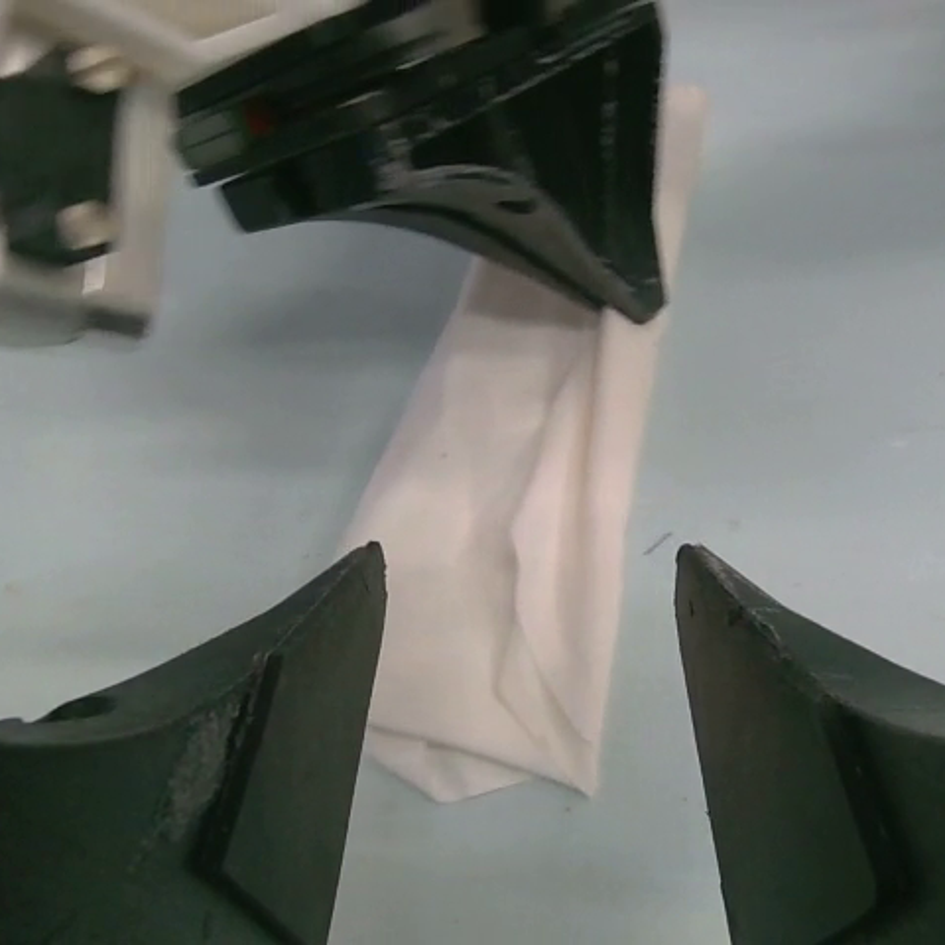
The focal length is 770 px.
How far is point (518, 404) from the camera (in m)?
0.245
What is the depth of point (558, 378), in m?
0.247
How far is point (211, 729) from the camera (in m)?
0.073
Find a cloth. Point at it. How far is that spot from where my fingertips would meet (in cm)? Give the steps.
Where the fingertips would meet: at (526, 570), depth ≈ 14.9 cm
Cloth: at (497, 501), depth ≈ 23.8 cm
Ahead = object depth - fingertip depth = 23.8 - 14.9 = 8.9 cm
Right of the fingertips ≈ -1.0 cm
Down from the fingertips ≈ -1.1 cm
Total distance = √(ahead² + right² + down²) = √(8.9² + (-1.0)² + (-1.1)²) = 9.0 cm
